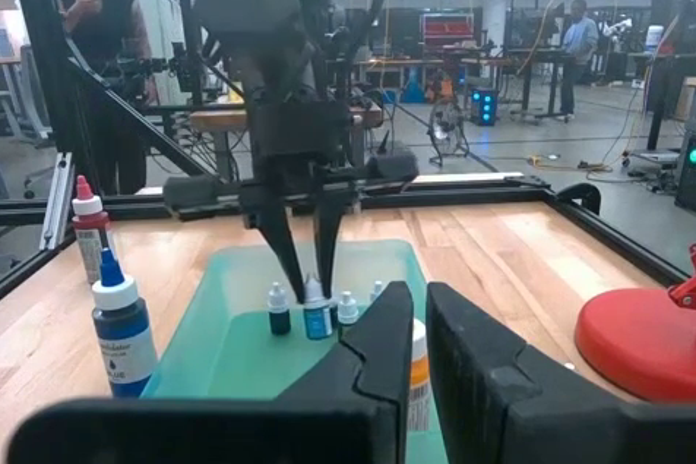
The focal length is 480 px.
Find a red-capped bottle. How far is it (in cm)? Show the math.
Position in the image: (89, 220)
Opposite edges: (74, 232), (108, 223)
Size in pixels = √((108 − 74)² + (232 − 223)²) = 35 px
Real size ≈ 2.7 cm
Distance from the camera = focal length × real size / size in pixels = 480 × 2.7 / 35 = 37.0 cm
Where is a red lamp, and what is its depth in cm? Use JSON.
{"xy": [668, 341], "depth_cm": 37.1}
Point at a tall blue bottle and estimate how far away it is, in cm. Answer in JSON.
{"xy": [119, 316], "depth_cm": 28.0}
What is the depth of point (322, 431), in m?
0.034
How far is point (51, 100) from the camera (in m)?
0.664
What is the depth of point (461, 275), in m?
0.542
